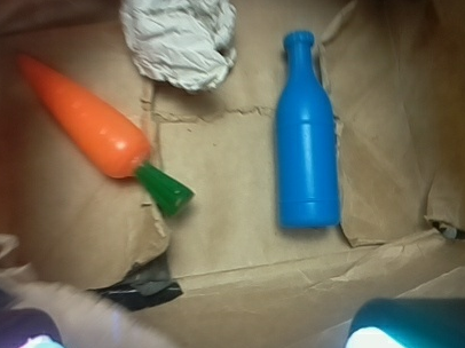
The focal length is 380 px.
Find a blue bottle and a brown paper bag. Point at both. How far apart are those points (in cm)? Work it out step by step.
Blue bottle: pixel (304, 116), depth ≈ 19.8 cm
Brown paper bag: pixel (436, 71), depth ≈ 20.9 cm
Difference in the image plane ≈ 8.7 cm
Depth difference = 20.9 - 19.8 = 1.1 cm
Distance = sqrt(difference in the image plane^2 + depth difference^2) = sqrt(8.7^2 + 1.1^2) = 8.8 cm
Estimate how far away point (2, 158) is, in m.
0.212
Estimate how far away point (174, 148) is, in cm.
21.9
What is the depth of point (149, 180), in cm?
19.2
